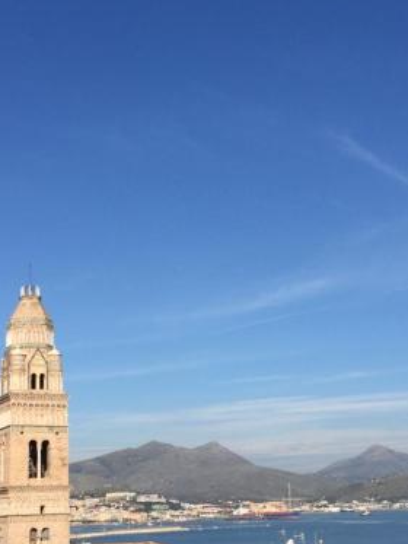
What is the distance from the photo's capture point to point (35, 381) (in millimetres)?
42214

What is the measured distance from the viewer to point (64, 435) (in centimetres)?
4172

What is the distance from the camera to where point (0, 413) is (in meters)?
42.3

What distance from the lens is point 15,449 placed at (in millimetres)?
40411

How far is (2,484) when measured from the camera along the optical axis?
134 ft

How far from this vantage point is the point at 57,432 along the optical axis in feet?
137

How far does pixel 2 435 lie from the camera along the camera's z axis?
137 ft
